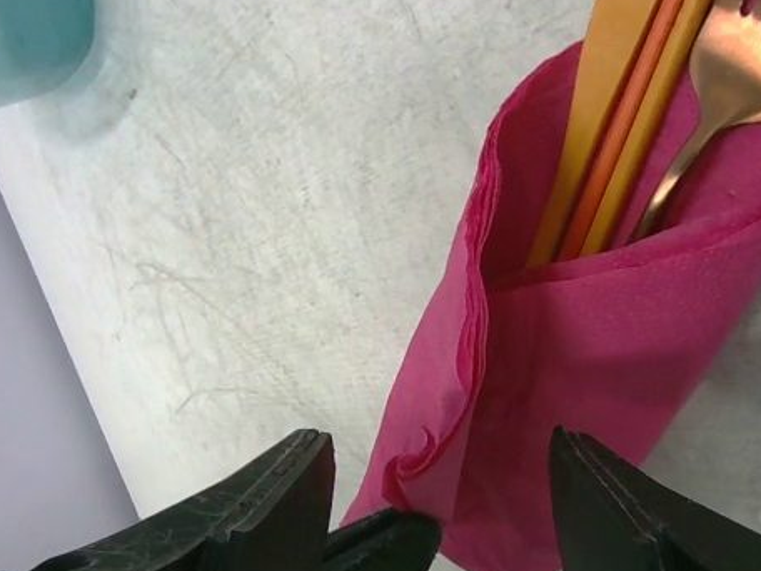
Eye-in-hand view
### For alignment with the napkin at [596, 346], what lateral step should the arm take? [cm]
4.1 centimeters to the right

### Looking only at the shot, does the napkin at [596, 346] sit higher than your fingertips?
yes

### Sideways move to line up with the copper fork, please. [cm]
6.4 centimeters to the right

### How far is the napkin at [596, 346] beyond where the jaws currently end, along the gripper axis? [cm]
about 2.3 centimeters

